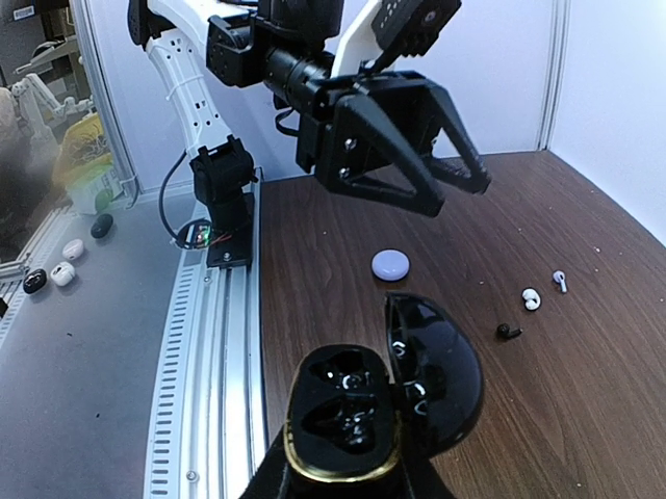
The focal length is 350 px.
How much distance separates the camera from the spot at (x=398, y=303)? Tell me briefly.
Depth: 10.1cm.
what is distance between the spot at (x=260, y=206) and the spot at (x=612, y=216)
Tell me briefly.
67.2cm or so.
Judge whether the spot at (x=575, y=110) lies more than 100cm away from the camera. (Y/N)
N
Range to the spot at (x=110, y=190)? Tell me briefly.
Approximately 68.6cm.
